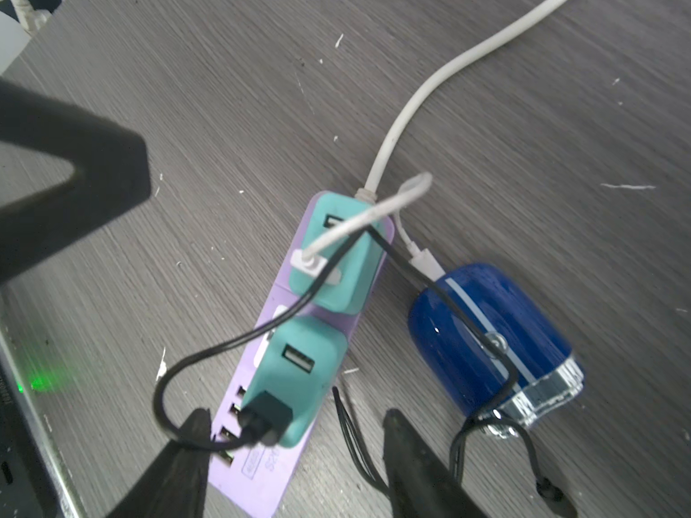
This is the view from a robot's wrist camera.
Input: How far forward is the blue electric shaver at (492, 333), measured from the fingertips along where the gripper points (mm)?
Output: About 41 mm
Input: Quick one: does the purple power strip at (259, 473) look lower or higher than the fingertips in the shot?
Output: Lower
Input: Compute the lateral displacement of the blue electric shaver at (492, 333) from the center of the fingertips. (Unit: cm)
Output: 8.0 cm right
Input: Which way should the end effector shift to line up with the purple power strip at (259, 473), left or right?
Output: Left
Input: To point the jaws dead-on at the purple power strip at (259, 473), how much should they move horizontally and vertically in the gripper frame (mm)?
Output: 23 mm left and 59 mm down
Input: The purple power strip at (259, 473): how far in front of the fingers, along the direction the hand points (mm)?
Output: About 18 mm
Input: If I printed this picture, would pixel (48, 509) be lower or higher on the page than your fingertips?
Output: Lower
